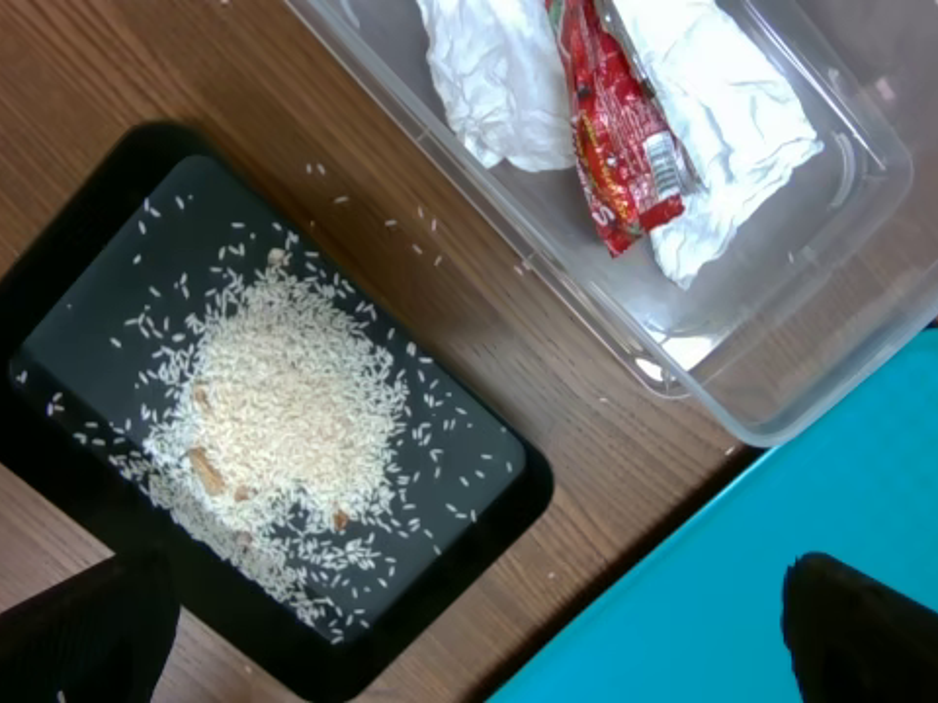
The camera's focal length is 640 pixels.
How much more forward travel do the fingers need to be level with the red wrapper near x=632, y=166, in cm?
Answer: The red wrapper near x=632, y=166: 25.6 centimeters.
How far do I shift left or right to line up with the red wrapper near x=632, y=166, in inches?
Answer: 2.9 inches to the right, more or less.
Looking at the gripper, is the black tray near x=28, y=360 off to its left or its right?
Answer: Pretty sure it's left.
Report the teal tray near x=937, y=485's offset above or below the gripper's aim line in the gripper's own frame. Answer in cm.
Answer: The TCP, moving up or down in gripper coordinates to center on the teal tray near x=937, y=485, needs to go 16.8 centimeters down.
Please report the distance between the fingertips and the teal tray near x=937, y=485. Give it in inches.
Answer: It measures 15.8 inches.
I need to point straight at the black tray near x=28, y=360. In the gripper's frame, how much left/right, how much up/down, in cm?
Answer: The gripper should go 24.7 centimeters to the left and 8.1 centimeters down.
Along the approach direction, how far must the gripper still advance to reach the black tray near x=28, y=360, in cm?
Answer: 23.3 centimeters along the approach axis.
